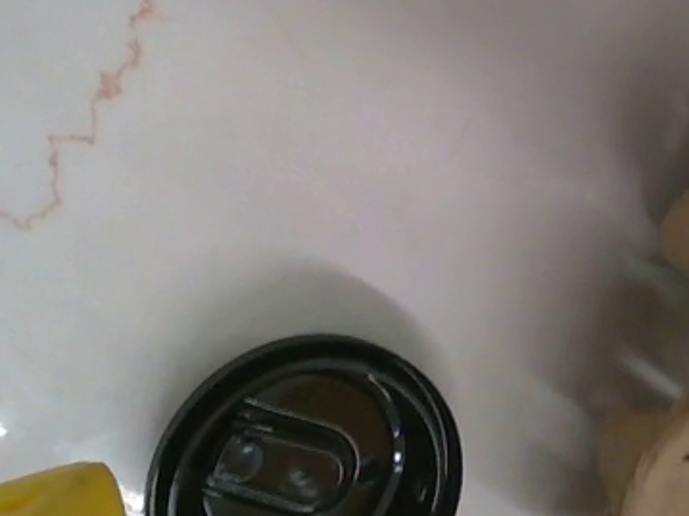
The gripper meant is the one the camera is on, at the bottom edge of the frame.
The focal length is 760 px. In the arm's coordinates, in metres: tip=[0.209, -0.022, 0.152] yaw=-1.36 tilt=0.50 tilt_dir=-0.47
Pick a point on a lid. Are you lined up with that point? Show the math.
Lid: at (308, 474)
Spot straight below the gripper: (277, 310)
Error right in the picture ≈ 0.005 m
Error up in the picture ≈ -0.047 m
Picture right, in the arm's axes = (cos(yaw), sin(yaw)) = (cos(-1.36), sin(-1.36)) = (0.209, -0.978)
Picture up, in the arm's axes = (-sin(yaw), cos(yaw)) = (0.978, 0.209)
Move = error right · picture right + error up · picture up = 0.005 · (0.209, -0.978) + (-0.047) · (0.978, 0.209) = (-0.045, -0.015) m
Target = tip + move = (0.209, -0.022) + (-0.045, -0.015) = (0.164, -0.037) m
Length of the move = √((-0.045)² + (-0.015)²) = 0.047 m
Lined up (within 0.02 m)? 0.047 ≥ 0.02, so no
